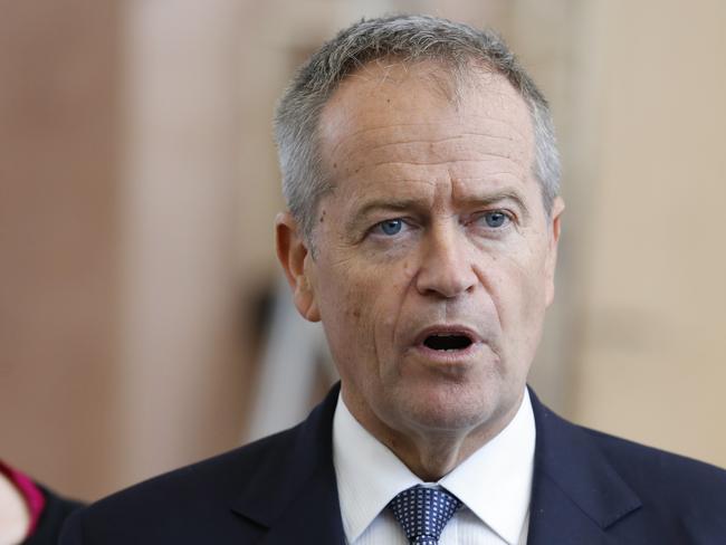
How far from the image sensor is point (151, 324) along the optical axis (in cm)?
1519

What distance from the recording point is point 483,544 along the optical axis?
6.57 metres

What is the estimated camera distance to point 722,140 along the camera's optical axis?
15141 mm

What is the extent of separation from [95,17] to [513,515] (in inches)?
330

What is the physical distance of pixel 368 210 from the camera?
666 centimetres

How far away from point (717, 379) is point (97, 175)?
282 centimetres

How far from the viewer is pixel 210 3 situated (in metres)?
15.4

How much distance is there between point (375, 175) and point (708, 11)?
877cm

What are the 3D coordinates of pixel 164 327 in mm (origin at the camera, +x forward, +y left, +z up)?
(15266, 874, -244)

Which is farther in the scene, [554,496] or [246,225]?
[246,225]

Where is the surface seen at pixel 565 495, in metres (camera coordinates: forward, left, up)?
(6.68, -0.39, -0.43)

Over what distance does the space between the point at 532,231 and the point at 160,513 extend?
97cm

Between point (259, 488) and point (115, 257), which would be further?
point (115, 257)

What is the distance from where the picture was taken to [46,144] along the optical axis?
14.8 metres

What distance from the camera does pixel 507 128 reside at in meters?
6.77

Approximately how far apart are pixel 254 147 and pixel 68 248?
1.15 m

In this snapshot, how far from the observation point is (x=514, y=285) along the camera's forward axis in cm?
659

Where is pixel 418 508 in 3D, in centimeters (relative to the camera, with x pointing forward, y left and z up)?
(662, -11, -45)

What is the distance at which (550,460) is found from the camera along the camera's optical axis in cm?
682

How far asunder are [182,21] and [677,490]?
28.6ft

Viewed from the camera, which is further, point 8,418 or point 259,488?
point 8,418
